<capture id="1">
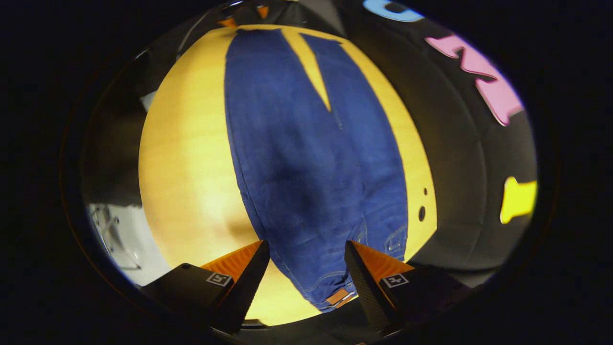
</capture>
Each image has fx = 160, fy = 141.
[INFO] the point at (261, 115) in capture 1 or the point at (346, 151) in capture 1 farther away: The point at (346, 151) in capture 1.
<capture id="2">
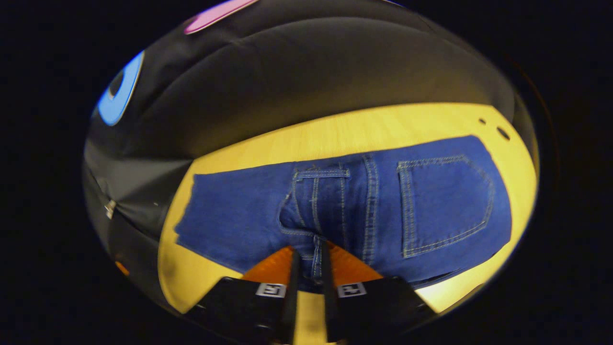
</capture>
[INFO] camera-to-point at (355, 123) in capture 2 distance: 10.7 inches.
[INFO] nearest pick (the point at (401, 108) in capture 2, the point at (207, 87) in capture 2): The point at (207, 87) in capture 2.
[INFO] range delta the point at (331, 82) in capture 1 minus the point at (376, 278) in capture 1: 9.5 inches.
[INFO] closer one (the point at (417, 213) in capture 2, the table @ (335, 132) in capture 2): The point at (417, 213) in capture 2.
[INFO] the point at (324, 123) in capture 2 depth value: 11.8 inches.
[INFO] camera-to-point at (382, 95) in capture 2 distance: 9.6 inches.
